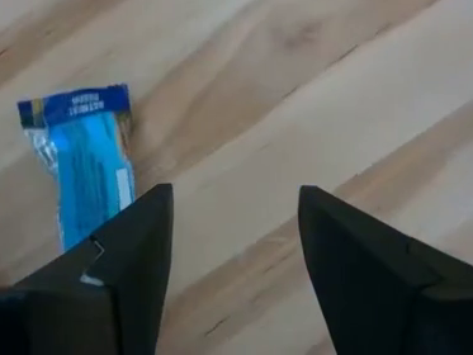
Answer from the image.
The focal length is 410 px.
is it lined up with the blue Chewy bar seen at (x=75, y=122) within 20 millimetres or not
Nope

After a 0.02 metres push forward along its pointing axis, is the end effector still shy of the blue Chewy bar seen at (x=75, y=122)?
Yep

